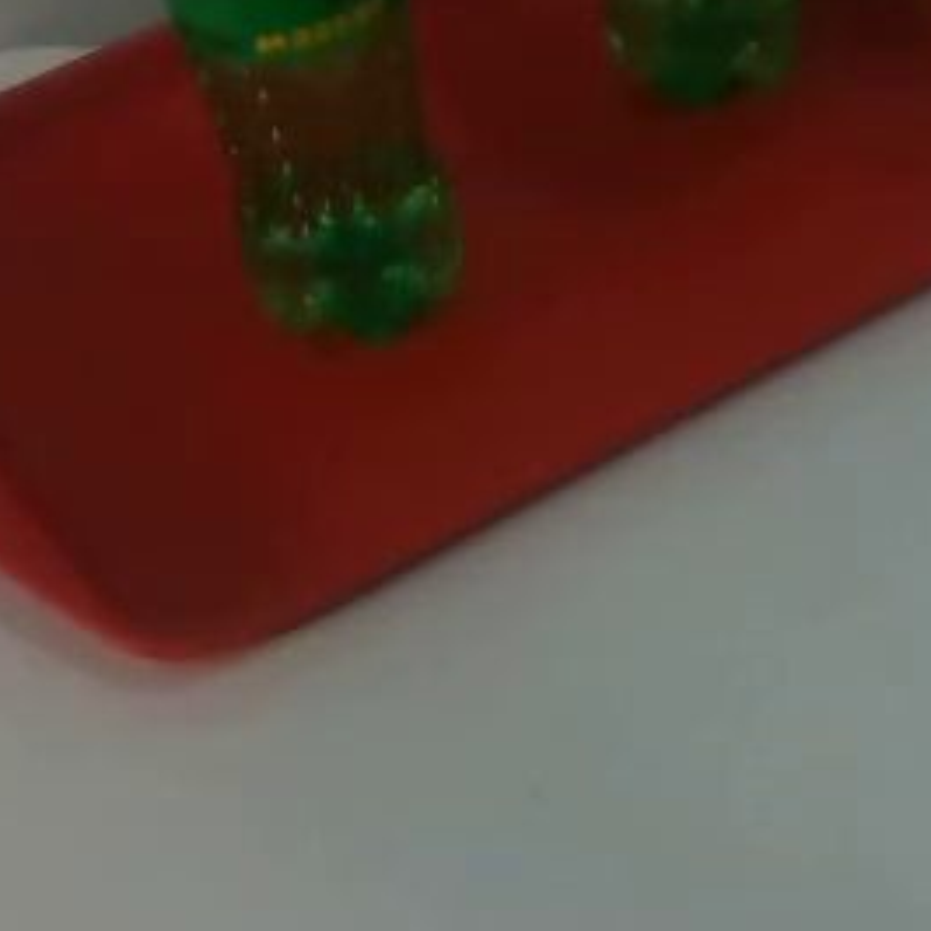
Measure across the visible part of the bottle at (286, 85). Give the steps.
Actual span ≈ 5.5 cm
Edge pixels: (207, 103), (416, 57)
Apparent span = sqrt((416 - 207)^2 + (103 - 57)^2) = 214 px
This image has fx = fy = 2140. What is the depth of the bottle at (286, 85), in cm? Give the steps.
Distance = focal length * actual span / apparent span = 2140 * 5.5 / 214 = 55.0 cm
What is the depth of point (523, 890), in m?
0.487
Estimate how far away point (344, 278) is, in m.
0.593
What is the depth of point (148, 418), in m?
0.598
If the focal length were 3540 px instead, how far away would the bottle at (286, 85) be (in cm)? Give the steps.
Distance = focal length * actual span / apparent span = 3540 * 5.5 / 214 = 91.0 cm
